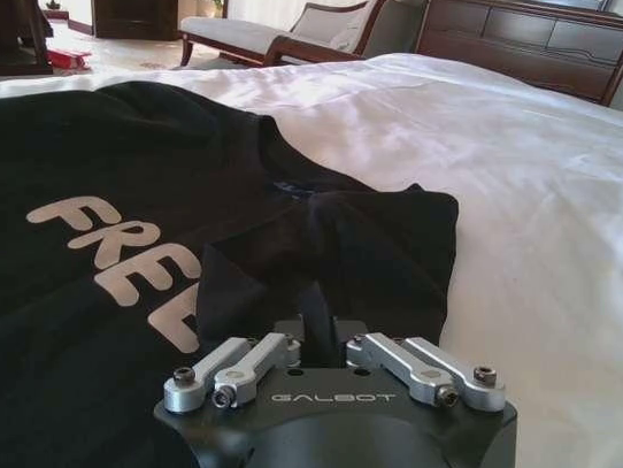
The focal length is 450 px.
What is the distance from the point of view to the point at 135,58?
3644mm

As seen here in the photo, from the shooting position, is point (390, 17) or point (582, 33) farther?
point (390, 17)

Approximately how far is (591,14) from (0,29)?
340.0cm

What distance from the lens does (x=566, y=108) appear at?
94.4 cm

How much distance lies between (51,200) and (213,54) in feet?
13.819

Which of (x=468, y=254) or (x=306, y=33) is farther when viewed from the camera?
(x=306, y=33)

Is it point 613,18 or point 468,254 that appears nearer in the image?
point 468,254

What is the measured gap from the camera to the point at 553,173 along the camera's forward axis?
1.731 ft

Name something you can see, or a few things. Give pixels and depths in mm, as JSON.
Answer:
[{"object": "lettering", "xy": [132, 273], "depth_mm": 240}]

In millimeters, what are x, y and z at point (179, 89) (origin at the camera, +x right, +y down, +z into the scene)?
(-131, -144, 439)

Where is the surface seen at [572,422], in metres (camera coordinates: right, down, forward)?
(0.132, 0.095, 0.231)

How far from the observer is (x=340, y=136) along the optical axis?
0.519 metres

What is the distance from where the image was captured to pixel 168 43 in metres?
4.482

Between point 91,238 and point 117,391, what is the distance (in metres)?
0.111

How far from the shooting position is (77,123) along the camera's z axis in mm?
329

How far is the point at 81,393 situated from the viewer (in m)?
0.179

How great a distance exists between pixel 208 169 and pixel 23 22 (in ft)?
10.800

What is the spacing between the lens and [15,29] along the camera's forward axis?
2785mm
